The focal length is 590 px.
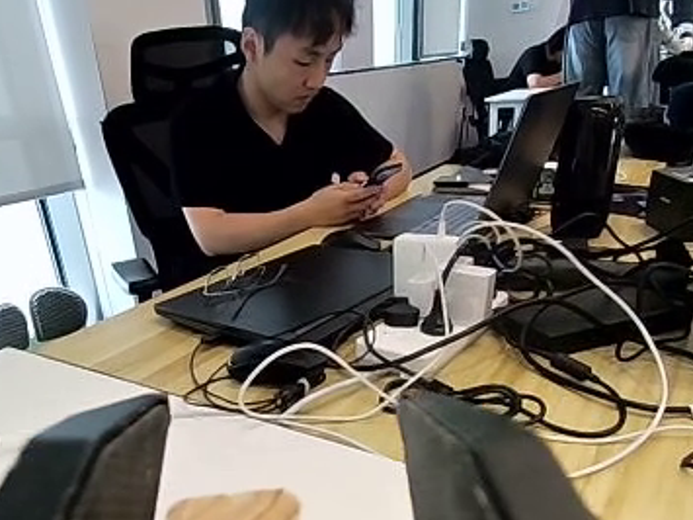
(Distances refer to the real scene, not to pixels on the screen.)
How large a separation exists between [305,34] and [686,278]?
2.292 feet

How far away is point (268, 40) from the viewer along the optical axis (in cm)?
110.3

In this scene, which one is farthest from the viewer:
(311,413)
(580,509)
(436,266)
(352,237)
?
(352,237)

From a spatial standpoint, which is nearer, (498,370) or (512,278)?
(498,370)

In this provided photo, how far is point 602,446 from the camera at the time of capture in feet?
1.609

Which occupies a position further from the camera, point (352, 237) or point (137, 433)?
point (352, 237)

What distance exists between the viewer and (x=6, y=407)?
0.555 m

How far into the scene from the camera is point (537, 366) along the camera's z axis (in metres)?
0.615

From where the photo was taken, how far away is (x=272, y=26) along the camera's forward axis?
3.584 feet

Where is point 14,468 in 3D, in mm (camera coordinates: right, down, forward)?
(-38, 24, 62)

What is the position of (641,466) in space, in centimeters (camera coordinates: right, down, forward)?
(22.9, 16.1, 46.7)

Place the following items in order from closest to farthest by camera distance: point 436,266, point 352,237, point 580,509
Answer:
point 580,509
point 436,266
point 352,237

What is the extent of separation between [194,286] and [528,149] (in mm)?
580

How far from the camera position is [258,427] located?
514 mm

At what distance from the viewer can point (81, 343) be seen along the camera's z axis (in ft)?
2.391

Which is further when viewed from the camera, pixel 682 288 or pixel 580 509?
pixel 682 288

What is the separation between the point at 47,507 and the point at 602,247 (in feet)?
3.464

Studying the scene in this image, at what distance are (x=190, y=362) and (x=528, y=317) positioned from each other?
384 millimetres

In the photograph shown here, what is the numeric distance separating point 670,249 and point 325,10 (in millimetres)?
656

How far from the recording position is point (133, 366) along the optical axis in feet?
2.144

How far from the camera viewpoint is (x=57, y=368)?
24.96 inches

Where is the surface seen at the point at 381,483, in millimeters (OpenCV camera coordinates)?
(28, 169, 434)

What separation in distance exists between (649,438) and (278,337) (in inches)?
14.26
